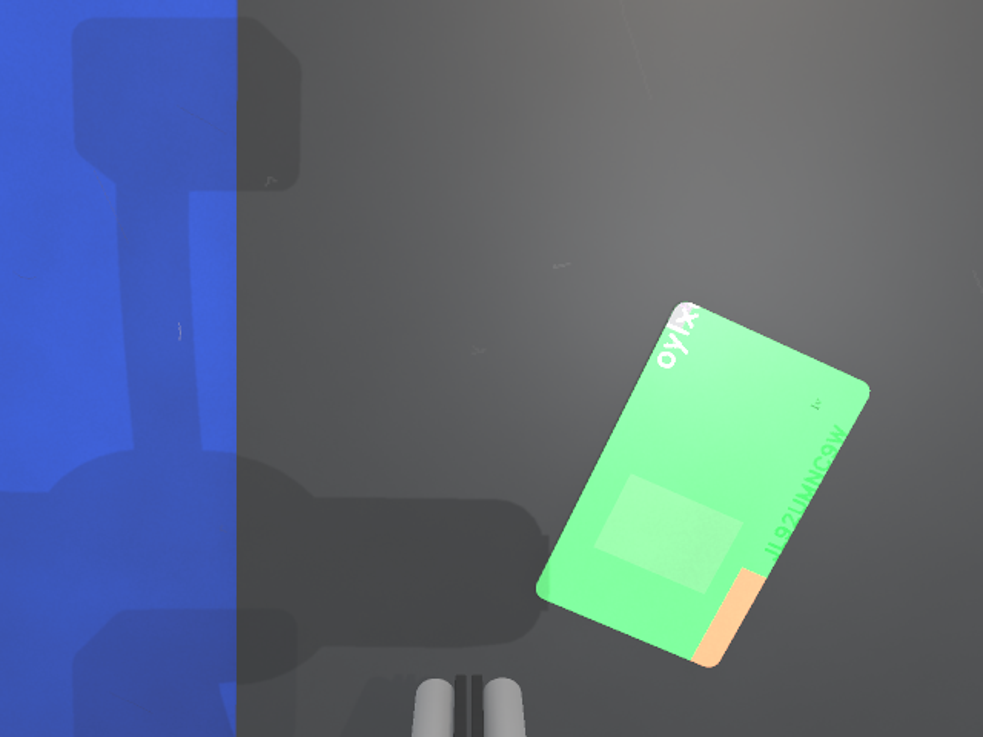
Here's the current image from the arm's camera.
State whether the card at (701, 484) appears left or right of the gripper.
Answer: Right
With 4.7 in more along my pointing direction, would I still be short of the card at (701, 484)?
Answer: No
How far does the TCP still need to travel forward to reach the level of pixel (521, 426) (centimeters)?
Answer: About 5.8 cm
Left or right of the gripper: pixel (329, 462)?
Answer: Left
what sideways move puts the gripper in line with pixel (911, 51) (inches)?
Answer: Right 4.0 in
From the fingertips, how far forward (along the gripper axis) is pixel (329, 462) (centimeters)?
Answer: About 5.9 cm
